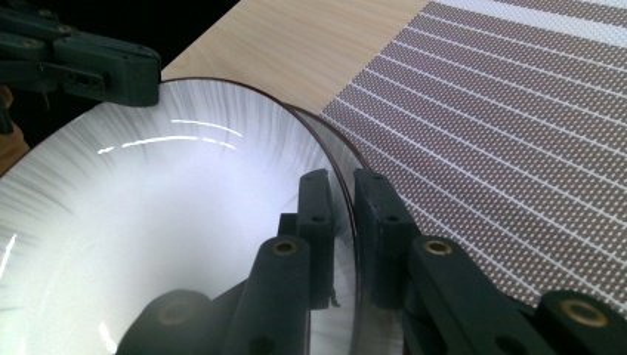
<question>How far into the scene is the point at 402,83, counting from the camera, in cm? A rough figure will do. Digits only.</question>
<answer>18</answer>
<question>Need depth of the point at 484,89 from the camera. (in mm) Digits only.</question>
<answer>156</answer>
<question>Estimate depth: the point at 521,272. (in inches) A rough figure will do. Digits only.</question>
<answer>5</answer>
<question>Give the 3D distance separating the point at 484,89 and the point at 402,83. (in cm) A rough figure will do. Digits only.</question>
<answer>4</answer>
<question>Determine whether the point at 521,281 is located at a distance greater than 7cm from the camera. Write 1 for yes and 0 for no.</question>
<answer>1</answer>
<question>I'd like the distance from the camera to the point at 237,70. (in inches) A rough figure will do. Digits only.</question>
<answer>9</answer>
